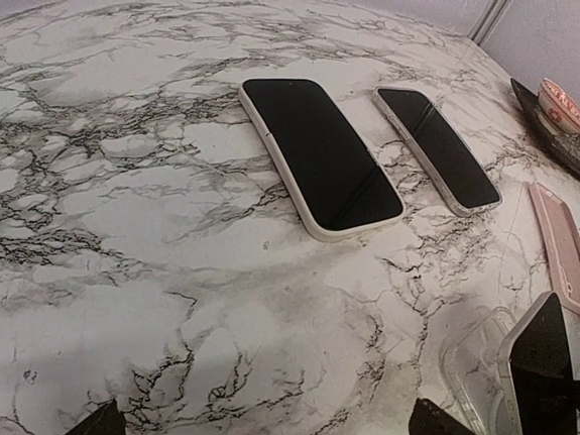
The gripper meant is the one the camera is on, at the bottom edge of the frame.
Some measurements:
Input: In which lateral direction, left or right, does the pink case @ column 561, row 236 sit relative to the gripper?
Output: Right.
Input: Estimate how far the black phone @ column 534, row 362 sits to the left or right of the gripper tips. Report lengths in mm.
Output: Right by 135 millimeters.
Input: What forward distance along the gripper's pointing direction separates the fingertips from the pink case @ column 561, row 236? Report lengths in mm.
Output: 188 millimeters.
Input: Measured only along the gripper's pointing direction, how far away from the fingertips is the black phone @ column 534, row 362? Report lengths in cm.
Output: 3.0 centimeters.
